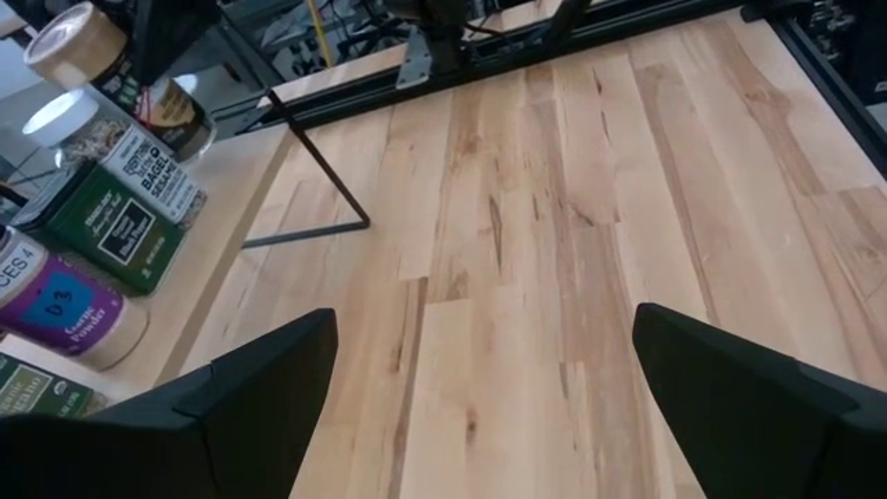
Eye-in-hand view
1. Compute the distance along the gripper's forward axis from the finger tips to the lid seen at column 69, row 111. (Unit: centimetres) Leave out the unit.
19.8
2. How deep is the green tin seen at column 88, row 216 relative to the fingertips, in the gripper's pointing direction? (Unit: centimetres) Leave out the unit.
16.8
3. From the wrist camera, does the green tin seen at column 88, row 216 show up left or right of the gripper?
left
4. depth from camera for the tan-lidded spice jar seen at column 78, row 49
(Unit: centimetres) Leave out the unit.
30.1
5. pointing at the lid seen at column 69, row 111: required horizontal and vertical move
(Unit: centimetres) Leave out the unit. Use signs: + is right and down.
-25.0, -4.4
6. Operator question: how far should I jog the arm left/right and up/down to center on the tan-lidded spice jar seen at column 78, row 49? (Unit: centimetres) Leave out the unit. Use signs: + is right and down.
-26.1, -8.3
